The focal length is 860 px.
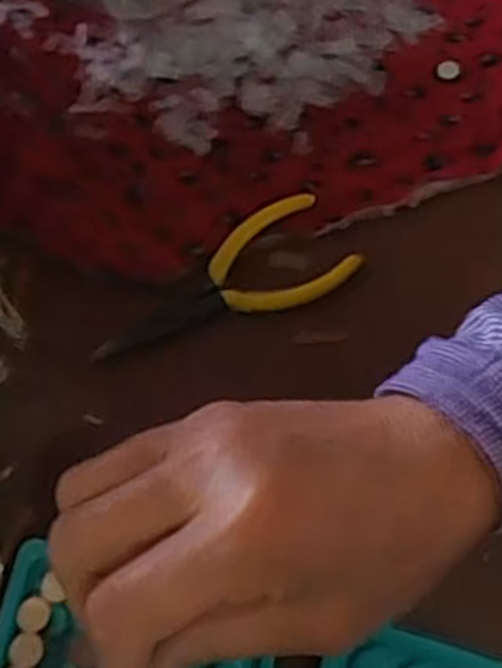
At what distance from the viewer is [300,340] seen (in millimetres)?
379

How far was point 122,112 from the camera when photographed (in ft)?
1.47

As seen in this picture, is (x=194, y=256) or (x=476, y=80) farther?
(x=476, y=80)

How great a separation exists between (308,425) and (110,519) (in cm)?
6.5

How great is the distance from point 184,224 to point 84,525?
182mm

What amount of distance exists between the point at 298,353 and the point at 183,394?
53 millimetres

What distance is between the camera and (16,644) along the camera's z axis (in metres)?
0.30

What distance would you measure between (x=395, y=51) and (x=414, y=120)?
5.5cm

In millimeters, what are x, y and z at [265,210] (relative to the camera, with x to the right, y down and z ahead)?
(7, -58, 402)

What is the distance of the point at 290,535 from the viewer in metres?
0.24

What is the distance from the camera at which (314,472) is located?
0.25m

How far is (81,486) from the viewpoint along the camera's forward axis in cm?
26.7

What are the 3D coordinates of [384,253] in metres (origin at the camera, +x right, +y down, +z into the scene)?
(0.061, -0.038, 0.397)

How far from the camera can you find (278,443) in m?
0.26

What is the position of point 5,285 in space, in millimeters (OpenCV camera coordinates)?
(-114, -23, 400)

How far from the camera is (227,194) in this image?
409mm

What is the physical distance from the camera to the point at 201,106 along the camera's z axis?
448mm

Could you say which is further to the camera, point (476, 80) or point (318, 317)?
point (476, 80)

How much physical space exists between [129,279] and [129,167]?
0.07m

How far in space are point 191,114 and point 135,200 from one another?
0.210 feet
